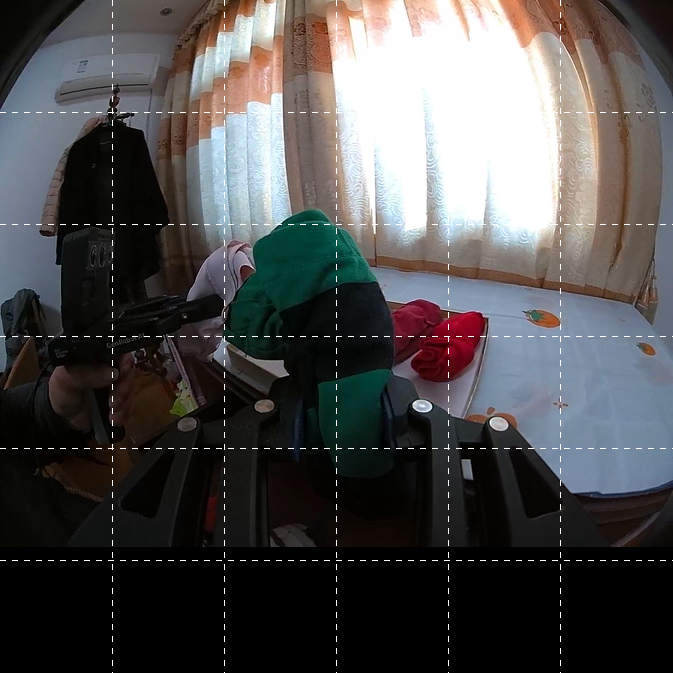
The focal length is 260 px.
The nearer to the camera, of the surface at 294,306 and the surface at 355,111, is the surface at 294,306.
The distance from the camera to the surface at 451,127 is 50.7 cm.
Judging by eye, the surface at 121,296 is 100.8 cm from the camera.
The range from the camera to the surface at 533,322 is 36.7 cm.
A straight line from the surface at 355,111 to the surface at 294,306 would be 75.2 cm long.
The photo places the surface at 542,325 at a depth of 34.7 cm.
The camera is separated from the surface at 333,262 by 9.7 cm.
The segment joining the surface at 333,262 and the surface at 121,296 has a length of 146.6 cm.
